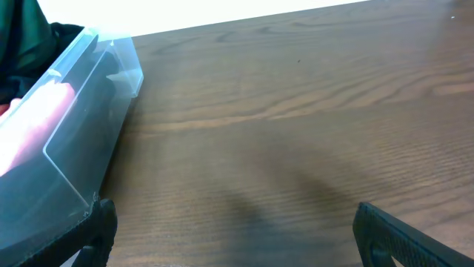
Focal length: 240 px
the dark garment @ (35, 40) L/R of the gripper = left
the dark garment @ (35, 40) depth (from camera) (centimeters) = 27
Vertical fingertip aim correction toward the dark garment @ (35, 40) (wrist cam) = up
